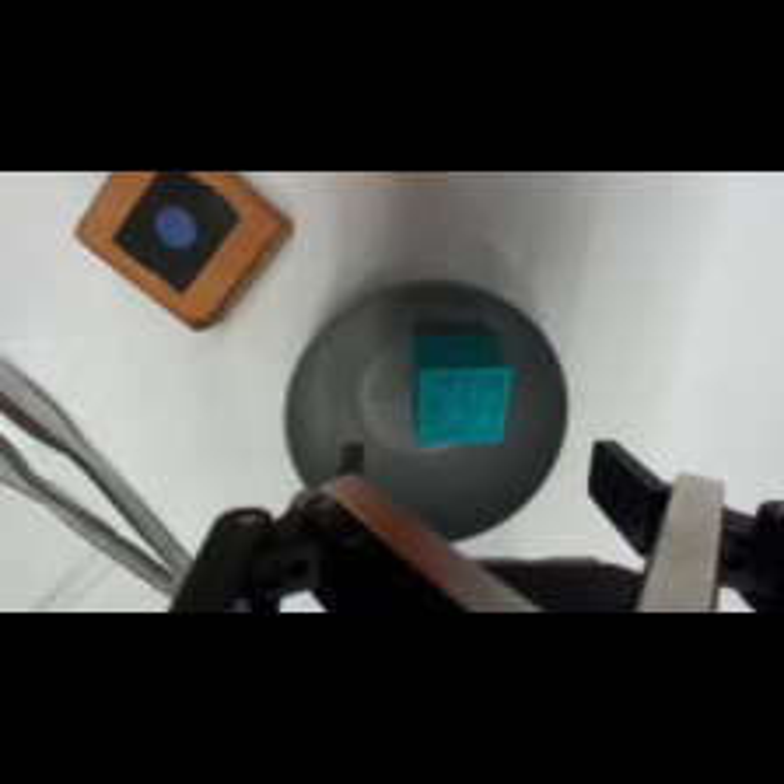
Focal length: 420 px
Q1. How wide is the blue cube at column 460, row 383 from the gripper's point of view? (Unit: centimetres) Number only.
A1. 5.4

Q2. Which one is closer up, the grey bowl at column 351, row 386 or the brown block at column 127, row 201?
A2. brown block

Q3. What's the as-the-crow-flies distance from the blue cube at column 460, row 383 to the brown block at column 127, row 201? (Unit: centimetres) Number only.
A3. 21.6

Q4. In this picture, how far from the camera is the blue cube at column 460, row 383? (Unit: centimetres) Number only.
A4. 24.1

